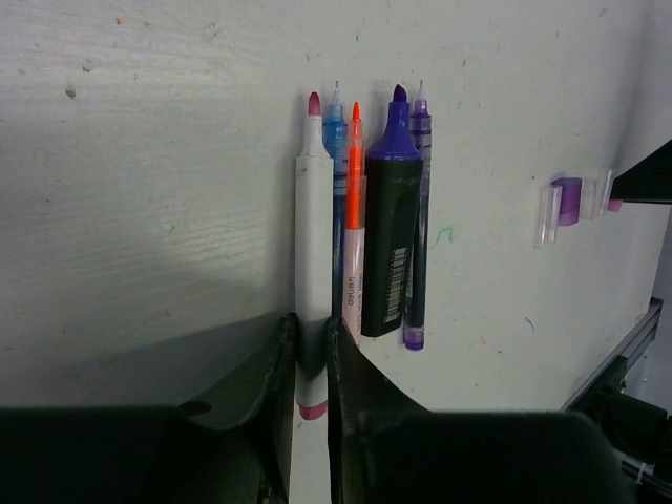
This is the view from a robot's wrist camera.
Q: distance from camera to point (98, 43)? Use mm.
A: Estimated at 94 millimeters.
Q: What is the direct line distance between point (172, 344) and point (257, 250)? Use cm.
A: About 3.9 centimeters apart.
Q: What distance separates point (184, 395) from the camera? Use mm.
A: Depth: 129 millimeters.
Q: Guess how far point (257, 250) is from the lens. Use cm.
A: 13.5 centimeters from the camera.
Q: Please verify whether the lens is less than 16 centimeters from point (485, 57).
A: no
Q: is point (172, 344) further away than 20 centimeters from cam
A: no
